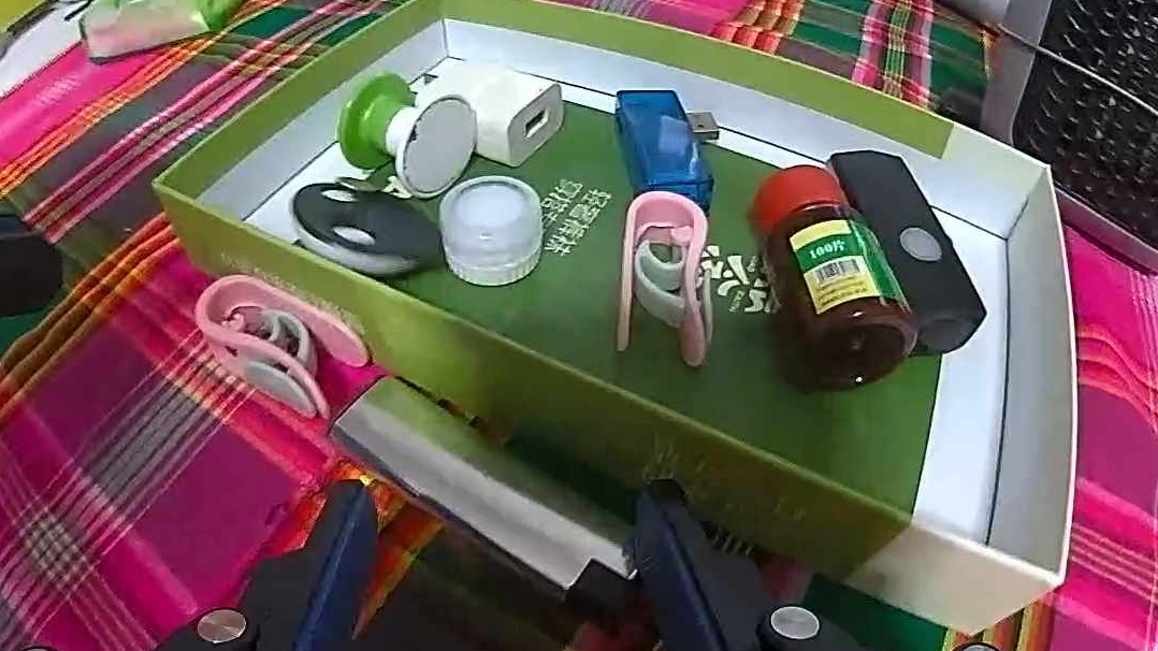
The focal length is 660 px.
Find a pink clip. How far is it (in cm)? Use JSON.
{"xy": [663, 218], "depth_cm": 17.4}
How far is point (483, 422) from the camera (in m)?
0.153
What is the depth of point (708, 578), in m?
0.087
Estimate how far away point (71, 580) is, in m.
0.129
